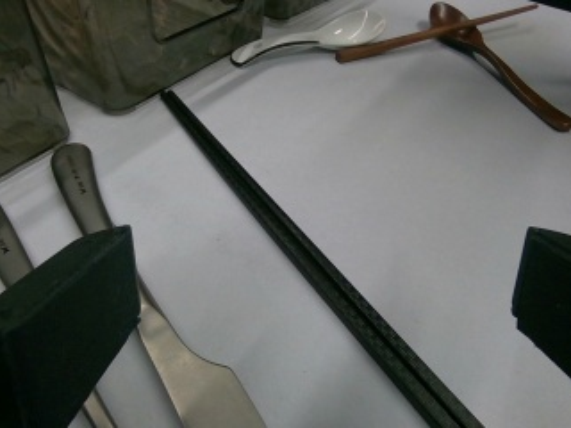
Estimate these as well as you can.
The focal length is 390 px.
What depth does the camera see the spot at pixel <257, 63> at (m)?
0.28 m.
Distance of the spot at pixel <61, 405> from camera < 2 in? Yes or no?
No.
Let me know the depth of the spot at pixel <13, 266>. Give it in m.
0.15 m.
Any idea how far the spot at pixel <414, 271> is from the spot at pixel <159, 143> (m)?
0.15 m.
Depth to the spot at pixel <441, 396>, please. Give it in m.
0.13 m.
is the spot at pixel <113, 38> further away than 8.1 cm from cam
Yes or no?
Yes.
